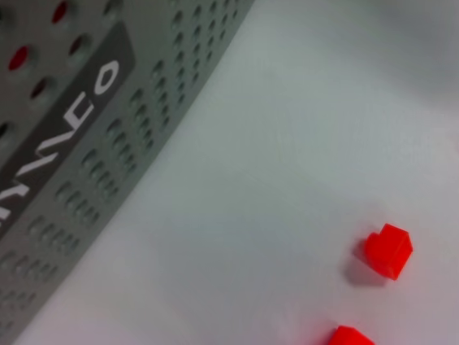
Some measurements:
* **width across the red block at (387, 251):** 0.7 in
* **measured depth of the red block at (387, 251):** 7.5 in
